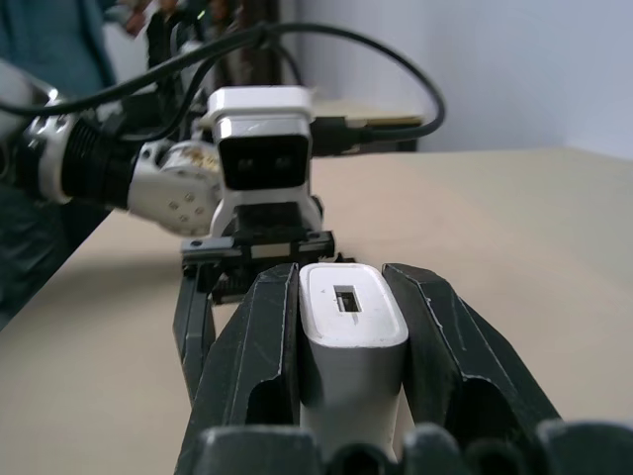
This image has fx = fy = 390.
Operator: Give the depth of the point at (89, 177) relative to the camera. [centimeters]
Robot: 26.7
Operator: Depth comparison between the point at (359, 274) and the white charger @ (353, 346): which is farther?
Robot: point at (359, 274)
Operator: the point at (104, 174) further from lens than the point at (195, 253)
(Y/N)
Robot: Y
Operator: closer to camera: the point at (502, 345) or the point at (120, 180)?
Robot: point at (502, 345)
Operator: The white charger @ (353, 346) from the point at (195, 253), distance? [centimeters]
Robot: 12.8
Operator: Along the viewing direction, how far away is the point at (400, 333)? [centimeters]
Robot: 7.6
